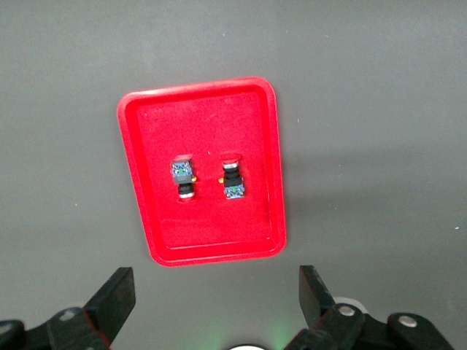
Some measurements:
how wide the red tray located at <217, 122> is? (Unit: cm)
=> 26.4 cm.
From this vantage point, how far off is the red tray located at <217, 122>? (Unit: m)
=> 0.498 m.
